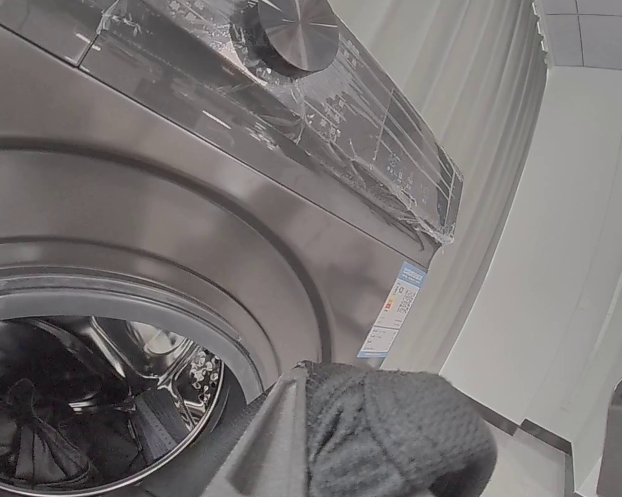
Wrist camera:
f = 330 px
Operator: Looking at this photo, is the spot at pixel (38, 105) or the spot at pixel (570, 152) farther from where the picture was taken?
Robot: The spot at pixel (570, 152), I'd say.
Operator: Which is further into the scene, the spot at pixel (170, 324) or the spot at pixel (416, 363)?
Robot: The spot at pixel (416, 363) is the more distant one.
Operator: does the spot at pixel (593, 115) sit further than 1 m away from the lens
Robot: Yes.
